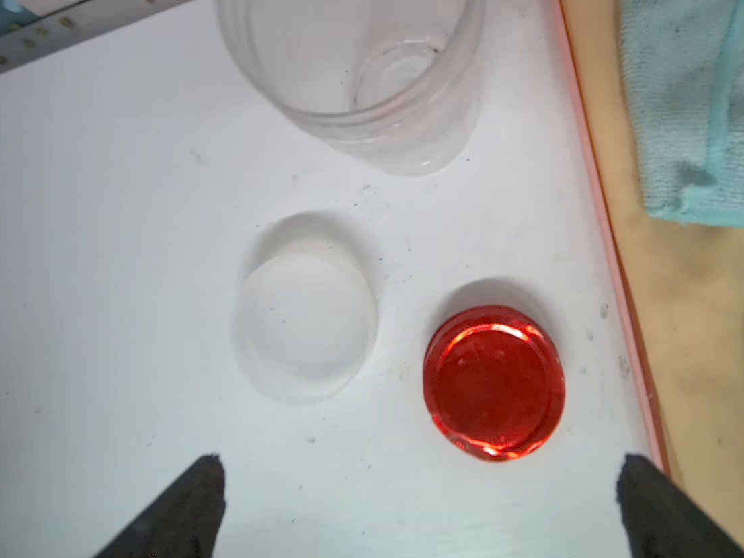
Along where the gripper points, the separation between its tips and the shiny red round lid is 8.9cm.
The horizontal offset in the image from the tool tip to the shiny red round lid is 3.2cm right.
